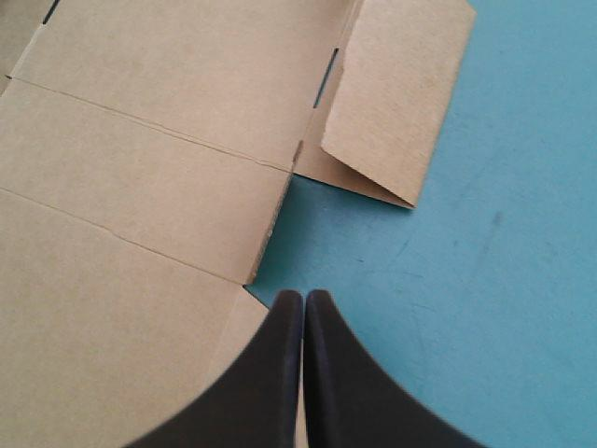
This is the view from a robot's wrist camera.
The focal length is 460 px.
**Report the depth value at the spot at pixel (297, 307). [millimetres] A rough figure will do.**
Approximately 106 millimeters.

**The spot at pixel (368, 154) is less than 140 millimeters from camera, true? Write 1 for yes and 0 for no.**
0

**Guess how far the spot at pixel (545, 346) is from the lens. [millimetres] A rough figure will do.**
Approximately 323 millimeters.

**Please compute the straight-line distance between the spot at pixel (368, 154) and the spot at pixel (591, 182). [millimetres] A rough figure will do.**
Approximately 175 millimeters.

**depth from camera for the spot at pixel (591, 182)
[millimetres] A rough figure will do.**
Approximately 350 millimeters.

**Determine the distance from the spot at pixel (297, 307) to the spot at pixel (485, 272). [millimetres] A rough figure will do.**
Approximately 273 millimeters.

